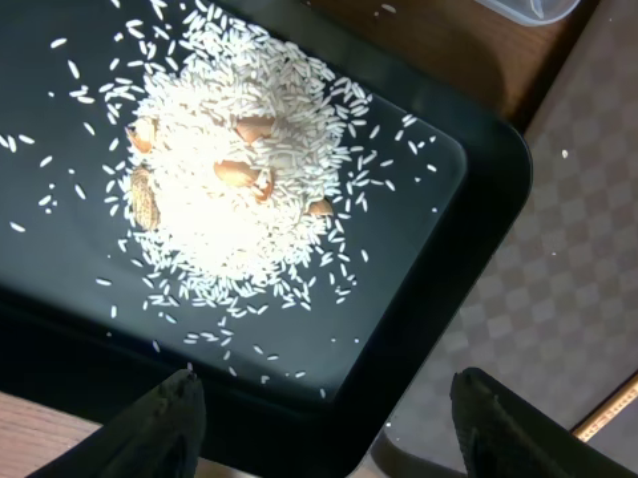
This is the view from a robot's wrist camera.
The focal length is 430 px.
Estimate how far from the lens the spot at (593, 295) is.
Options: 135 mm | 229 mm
229 mm
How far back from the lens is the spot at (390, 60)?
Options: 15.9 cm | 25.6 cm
15.9 cm
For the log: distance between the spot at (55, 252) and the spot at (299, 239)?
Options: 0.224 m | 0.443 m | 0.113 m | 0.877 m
0.113 m
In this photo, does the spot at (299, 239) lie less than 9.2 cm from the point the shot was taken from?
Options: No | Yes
No
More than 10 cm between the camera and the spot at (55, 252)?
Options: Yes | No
Yes
